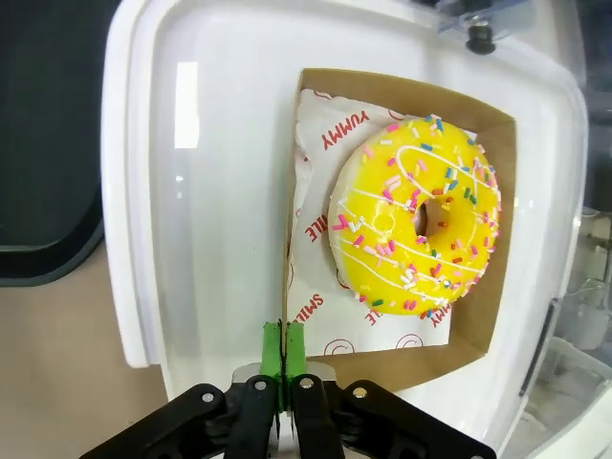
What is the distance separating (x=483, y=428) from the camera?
27.0 centimetres

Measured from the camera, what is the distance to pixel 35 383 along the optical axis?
0.470 feet

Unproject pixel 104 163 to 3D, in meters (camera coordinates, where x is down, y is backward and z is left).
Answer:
(-0.028, -0.113, 0.076)

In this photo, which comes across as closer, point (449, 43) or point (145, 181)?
point (145, 181)

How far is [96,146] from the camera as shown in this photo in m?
0.13

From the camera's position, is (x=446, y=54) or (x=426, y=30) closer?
(x=426, y=30)

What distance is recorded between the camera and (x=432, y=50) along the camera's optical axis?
0.16 meters

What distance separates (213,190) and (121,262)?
0.05 meters

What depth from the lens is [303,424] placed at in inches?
3.14

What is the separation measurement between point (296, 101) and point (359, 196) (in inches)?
1.80

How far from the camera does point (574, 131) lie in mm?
202

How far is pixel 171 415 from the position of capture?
3.17 inches

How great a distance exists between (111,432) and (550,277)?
0.34 m

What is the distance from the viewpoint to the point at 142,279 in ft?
0.42

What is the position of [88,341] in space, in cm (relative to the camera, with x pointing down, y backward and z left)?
(5.5, -15.0, 11.4)

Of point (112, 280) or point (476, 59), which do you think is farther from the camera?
point (476, 59)

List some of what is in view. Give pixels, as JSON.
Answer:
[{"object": "donut", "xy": [416, 215]}]

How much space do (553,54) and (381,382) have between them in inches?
10.85
